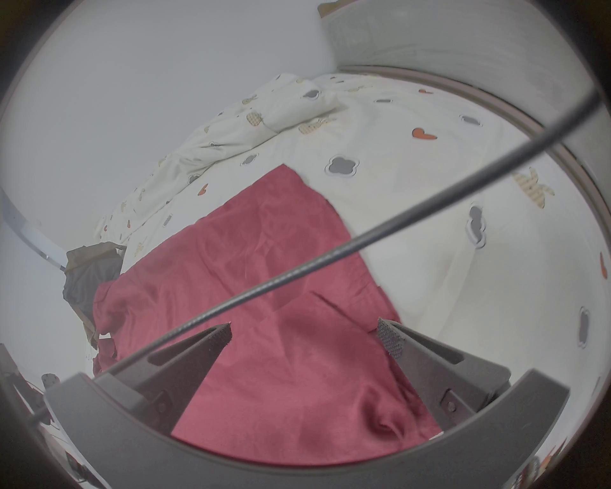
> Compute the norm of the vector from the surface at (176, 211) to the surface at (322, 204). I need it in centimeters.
42.2
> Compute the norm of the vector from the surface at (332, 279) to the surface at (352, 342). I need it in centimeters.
5.1
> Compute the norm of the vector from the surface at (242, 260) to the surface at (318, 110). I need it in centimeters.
34.9
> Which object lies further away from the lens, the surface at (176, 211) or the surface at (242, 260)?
surface at (176, 211)
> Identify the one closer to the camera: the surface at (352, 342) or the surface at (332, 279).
surface at (352, 342)
